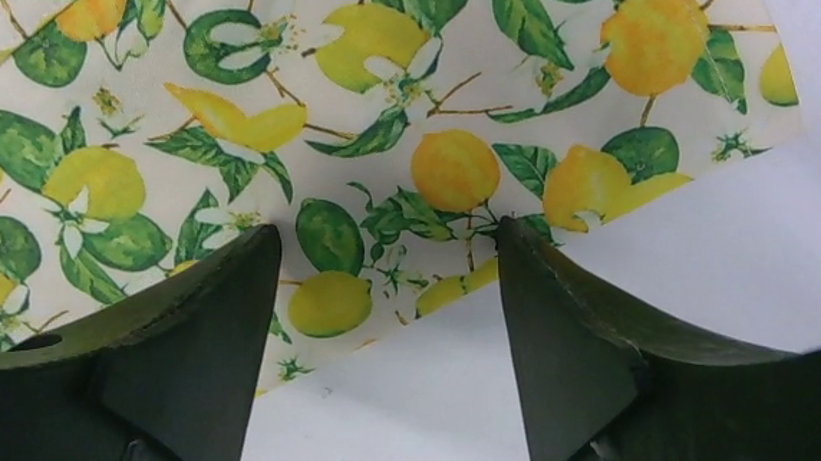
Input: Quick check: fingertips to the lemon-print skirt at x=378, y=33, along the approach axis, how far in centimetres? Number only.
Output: 2.0
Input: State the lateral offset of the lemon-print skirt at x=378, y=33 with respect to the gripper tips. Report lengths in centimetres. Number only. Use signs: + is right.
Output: -0.1
